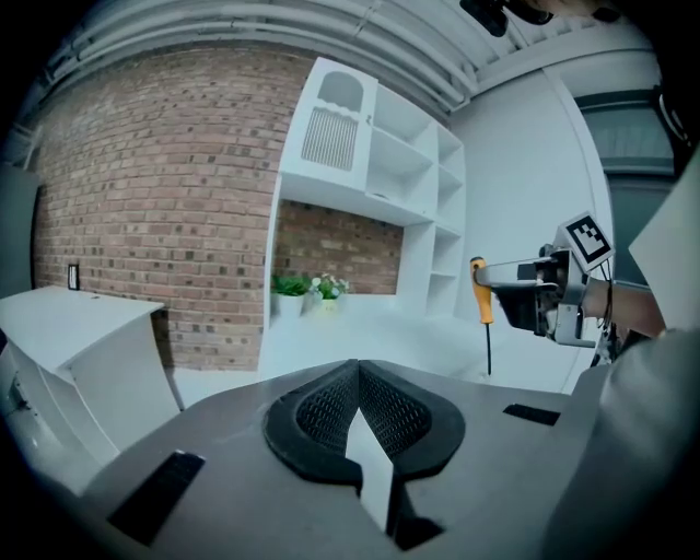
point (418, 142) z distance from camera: 0.79 m
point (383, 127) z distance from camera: 0.79 m
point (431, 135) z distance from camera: 0.71 m
